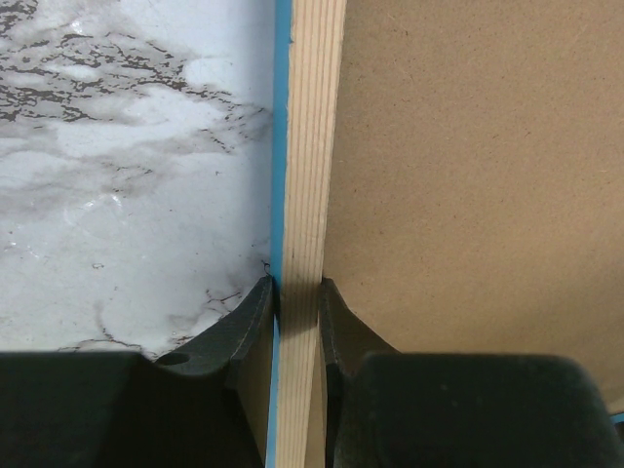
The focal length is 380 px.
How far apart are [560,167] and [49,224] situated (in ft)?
0.616

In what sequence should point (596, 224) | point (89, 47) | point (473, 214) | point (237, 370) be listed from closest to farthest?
point (237, 370)
point (89, 47)
point (473, 214)
point (596, 224)

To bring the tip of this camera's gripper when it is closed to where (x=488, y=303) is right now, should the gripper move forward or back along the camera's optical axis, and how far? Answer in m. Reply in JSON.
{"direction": "forward", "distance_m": 0.033}

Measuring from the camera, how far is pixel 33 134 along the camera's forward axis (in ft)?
0.354

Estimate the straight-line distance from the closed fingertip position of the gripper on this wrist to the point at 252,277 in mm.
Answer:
19

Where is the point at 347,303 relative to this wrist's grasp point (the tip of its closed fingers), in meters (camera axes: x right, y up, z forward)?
(0.020, -0.008, 0.010)

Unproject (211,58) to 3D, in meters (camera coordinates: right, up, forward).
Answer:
(-0.031, 0.053, 0.111)

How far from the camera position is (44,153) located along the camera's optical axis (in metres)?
0.111

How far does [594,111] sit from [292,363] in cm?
15.1

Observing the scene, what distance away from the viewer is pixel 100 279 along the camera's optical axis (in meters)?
0.134

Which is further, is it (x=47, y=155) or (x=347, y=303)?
(x=347, y=303)

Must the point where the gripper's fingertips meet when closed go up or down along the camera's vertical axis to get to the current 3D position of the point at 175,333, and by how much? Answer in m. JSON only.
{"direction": "down", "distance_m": 0.020}

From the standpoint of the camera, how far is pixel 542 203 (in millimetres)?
159

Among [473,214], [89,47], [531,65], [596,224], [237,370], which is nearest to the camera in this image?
[237,370]

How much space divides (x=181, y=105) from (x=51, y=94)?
34mm

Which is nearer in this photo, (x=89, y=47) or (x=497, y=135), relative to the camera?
(x=89, y=47)

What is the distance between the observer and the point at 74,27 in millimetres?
99

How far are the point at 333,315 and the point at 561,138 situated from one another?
116 mm

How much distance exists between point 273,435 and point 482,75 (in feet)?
0.555

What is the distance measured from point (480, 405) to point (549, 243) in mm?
169

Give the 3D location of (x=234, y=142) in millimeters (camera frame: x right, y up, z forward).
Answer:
(-26, 31, 124)

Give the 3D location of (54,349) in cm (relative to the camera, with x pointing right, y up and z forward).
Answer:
(-9.8, -4.2, 14.2)

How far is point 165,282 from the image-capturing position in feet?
0.465

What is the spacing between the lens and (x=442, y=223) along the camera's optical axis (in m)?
0.151

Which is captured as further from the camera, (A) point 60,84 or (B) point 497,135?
(B) point 497,135

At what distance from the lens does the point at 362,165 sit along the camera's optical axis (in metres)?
0.130

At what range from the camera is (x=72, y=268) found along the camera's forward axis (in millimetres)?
130
